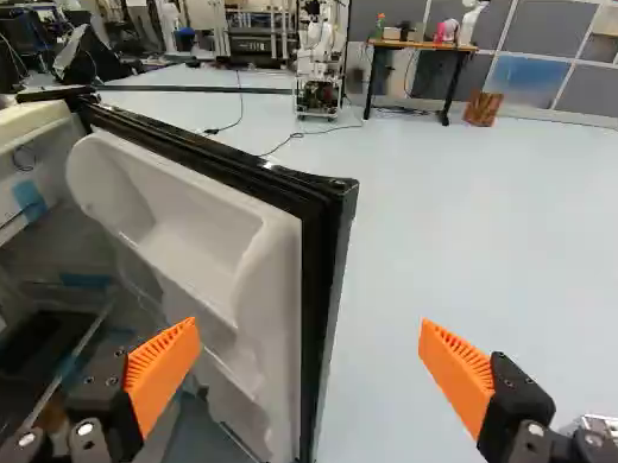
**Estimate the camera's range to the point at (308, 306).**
0.30 m, roughly.

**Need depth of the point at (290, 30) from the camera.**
Roughly 5.84 m from the viewpoint.

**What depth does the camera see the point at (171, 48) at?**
Somewhere near 8.08 m.

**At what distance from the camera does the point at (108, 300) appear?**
About 0.68 m from the camera.

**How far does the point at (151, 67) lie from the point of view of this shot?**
Approximately 6.21 m.

